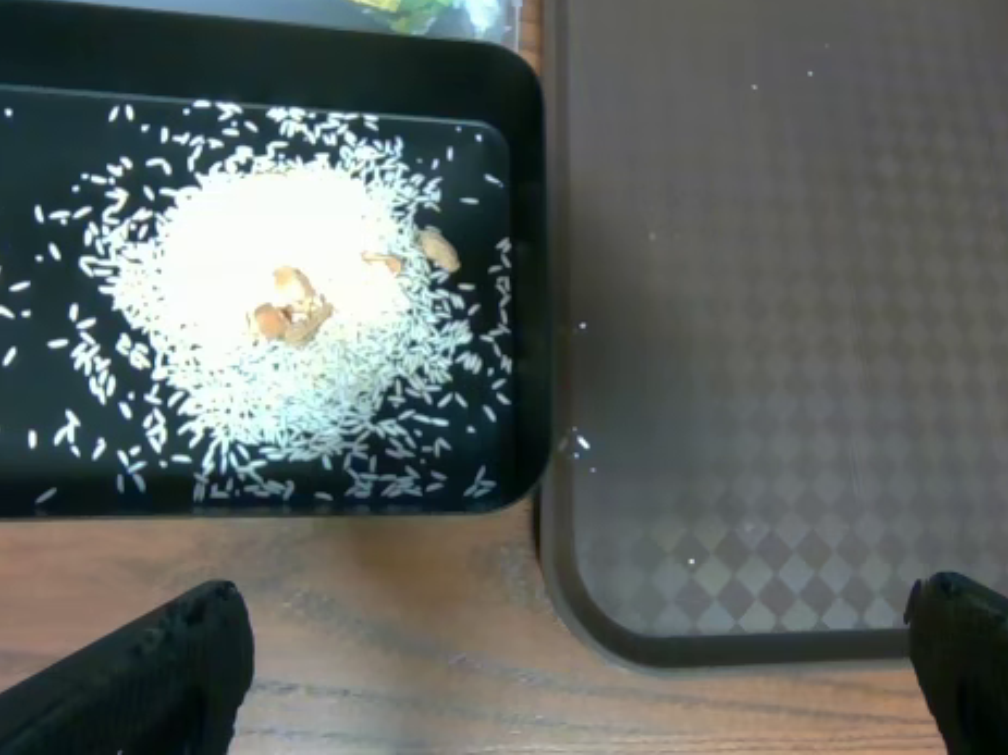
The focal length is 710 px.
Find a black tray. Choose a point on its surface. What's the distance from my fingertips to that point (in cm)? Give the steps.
Where the fingertips would meet: at (569, 615), depth ≈ 9.5 cm
Black tray: at (7, 70), depth ≈ 27.8 cm
Ahead = object depth - fingertip depth = 27.8 - 9.5 = 18.3 cm
Right of the fingertips ≈ -22.6 cm
Down from the fingertips ≈ -15.1 cm
Distance = sqrt(ahead^2 + right^2 + down^2) = sqrt(18.3^2 + (-22.6)^2 + (-15.1)^2) = 32.8 cm
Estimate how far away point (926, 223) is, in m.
0.347
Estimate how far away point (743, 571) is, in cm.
28.3
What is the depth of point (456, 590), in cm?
26.5
